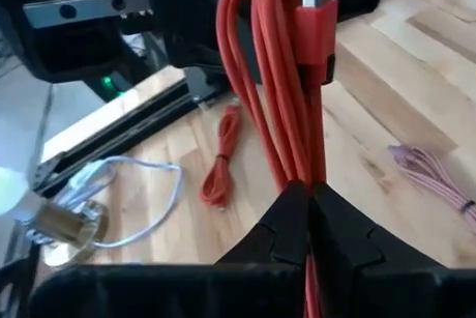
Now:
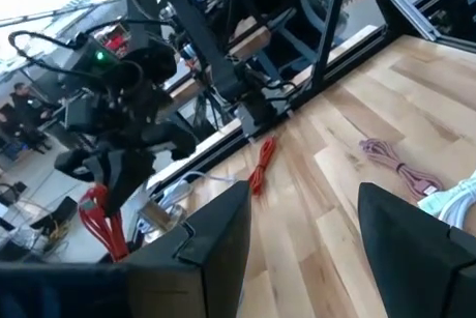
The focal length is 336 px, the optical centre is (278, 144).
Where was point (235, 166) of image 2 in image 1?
[179, 144]
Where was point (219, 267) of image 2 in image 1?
on the gripper
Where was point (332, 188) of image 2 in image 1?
hidden
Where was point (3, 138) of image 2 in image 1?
out of view
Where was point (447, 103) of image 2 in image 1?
out of view
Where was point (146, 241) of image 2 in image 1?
[46, 258]
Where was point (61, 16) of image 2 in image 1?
out of view
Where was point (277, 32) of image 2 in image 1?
out of view
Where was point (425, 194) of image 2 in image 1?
out of view
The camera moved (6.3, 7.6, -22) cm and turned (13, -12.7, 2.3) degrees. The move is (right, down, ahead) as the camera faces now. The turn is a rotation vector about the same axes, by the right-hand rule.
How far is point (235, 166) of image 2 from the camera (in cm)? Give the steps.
Same point in image 1: (179, 144)
Lens distortion: small
Corrected for the turn = (179, 144) rotated by (-13, 12.7, -2.3) degrees = (257, 223)
Shift in y = 223 - 166 = 57 px
Pixels from centre = 223 - 144 = 79 px
Depth = (focal length * move down - pixels from centre * move ahead) / shift = (336 * 7.6 - 79 * (-22)) / 57 = (2553.6 - (-1738)) / 57 = 4291.6 / 57 = 75.3 cm
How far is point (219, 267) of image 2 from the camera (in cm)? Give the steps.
Same point in image 1: it moves with the camera, so can't triangulate
Depth by eye: about 7.0 cm
